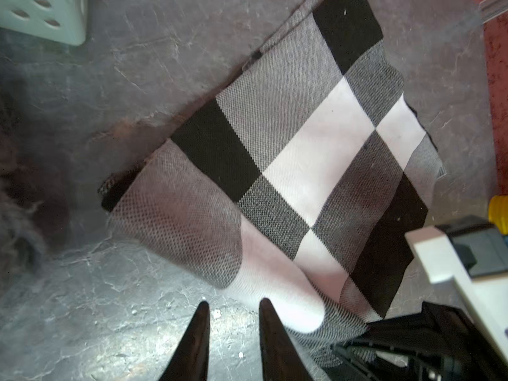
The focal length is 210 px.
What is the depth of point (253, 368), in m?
0.19
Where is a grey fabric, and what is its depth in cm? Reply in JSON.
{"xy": [270, 101], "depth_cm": 21.6}
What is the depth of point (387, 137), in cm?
29.0
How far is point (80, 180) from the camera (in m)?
0.15
